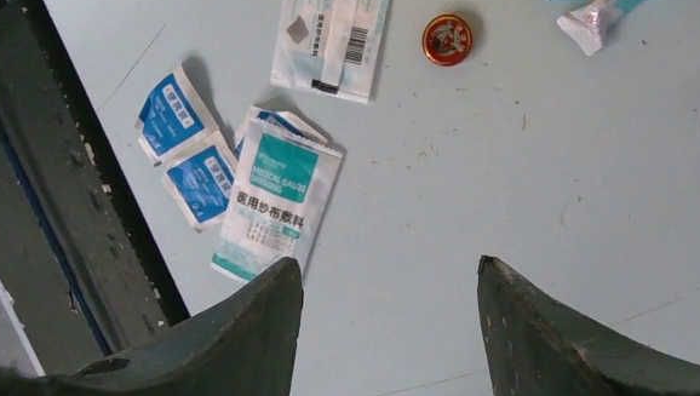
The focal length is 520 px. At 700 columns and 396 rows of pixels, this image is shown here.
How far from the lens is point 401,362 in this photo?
1.024 ft

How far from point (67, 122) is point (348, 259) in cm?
20.7

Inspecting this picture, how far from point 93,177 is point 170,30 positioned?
11.1cm

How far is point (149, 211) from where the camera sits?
0.35 meters

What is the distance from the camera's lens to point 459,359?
0.30m

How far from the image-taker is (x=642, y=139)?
250 mm

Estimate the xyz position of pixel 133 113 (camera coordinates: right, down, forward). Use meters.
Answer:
(-0.135, -0.053, 0.340)

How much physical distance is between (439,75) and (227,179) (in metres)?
0.14

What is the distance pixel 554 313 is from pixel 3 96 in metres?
0.39

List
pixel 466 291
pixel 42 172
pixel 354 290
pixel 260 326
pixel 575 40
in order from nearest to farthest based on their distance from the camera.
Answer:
1. pixel 260 326
2. pixel 575 40
3. pixel 466 291
4. pixel 354 290
5. pixel 42 172

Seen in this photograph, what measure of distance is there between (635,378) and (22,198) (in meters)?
0.41

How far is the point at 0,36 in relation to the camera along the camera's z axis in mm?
358

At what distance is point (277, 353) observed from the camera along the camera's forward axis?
11.8 centimetres

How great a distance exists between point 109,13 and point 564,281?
1.029 ft

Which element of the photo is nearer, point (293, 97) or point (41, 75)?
point (293, 97)

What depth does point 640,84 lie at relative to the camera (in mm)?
246

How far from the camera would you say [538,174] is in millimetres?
269

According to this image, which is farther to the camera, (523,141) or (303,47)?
(303,47)

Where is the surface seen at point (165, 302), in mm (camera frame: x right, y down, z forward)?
(-122, 70, 357)

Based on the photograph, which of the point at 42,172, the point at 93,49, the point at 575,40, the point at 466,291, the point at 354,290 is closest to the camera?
the point at 575,40

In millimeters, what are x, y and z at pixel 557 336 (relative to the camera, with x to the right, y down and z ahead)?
(35, 23, 85)

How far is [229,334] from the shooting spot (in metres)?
0.09
